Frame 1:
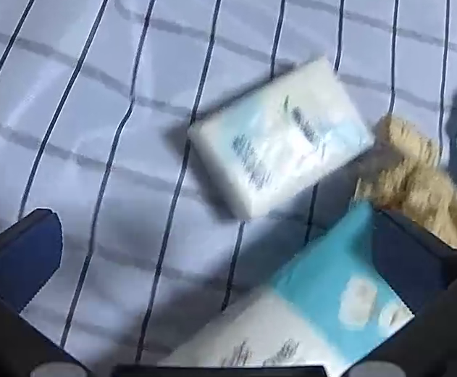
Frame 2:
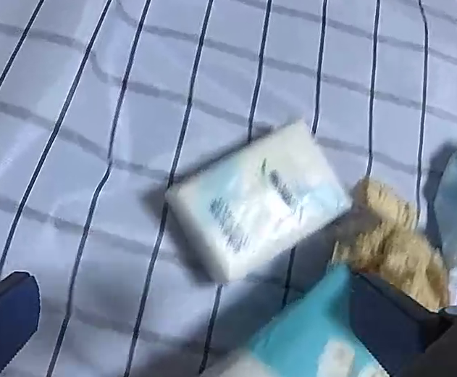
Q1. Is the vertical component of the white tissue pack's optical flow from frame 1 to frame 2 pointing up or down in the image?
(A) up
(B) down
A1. B

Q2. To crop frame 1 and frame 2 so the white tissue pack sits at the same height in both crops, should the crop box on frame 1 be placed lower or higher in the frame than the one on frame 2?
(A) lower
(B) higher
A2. B

